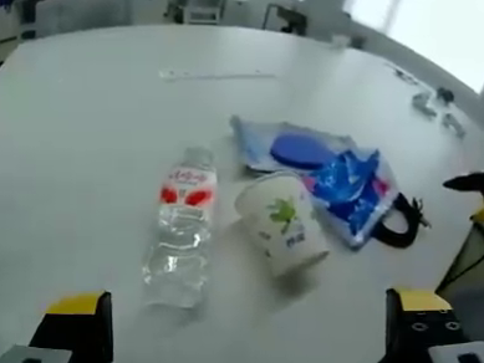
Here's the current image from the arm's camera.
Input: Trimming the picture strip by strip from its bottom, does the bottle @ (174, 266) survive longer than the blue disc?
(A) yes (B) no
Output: (B) no
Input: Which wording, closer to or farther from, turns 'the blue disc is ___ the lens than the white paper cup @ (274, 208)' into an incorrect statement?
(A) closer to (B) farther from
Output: (A) closer to
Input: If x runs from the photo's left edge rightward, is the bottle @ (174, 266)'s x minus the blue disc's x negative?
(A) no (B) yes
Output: (B) yes
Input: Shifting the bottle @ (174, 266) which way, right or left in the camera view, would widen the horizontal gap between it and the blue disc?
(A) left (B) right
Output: (A) left
